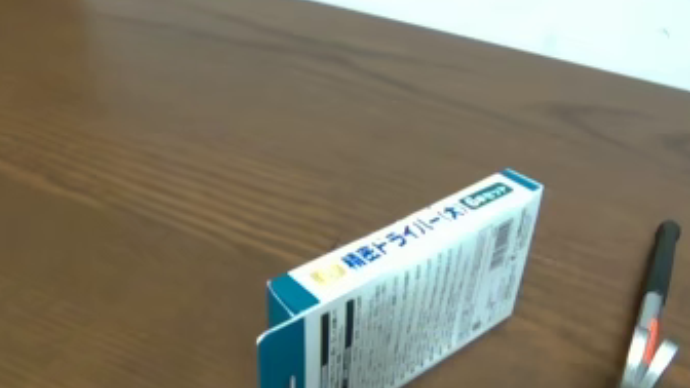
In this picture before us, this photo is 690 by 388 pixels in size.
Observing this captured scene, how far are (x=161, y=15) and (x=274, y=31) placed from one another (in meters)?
0.101

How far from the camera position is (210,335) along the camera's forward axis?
1.015 ft

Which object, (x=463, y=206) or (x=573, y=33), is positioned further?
(x=573, y=33)

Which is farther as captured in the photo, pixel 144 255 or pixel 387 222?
pixel 387 222

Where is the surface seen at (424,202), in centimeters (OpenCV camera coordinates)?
(4.9, 0.5, 40.8)

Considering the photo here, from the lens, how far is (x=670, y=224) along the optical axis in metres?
0.394

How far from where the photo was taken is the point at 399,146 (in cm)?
45.7

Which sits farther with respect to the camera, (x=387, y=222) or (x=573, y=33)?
(x=573, y=33)

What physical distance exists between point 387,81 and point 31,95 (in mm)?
259

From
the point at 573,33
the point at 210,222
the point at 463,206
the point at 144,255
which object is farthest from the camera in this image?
the point at 573,33

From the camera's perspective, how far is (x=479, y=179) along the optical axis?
1.425 feet

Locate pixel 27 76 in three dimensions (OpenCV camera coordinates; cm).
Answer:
(-22.9, -8.4, 49.3)

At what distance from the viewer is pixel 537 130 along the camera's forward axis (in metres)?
0.491

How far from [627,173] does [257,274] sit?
268 mm

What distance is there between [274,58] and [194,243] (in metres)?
0.236

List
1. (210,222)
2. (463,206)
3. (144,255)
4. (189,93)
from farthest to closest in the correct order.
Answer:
1. (189,93)
2. (210,222)
3. (144,255)
4. (463,206)

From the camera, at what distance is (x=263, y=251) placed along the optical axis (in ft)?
1.180

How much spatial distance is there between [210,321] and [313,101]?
0.739 ft

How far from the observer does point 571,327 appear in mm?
331

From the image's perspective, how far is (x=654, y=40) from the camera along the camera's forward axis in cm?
55.8

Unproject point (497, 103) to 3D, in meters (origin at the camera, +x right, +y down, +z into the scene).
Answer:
(0.119, -0.070, 0.522)

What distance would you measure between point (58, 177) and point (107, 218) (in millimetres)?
53

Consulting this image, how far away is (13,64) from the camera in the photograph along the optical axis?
1.658ft
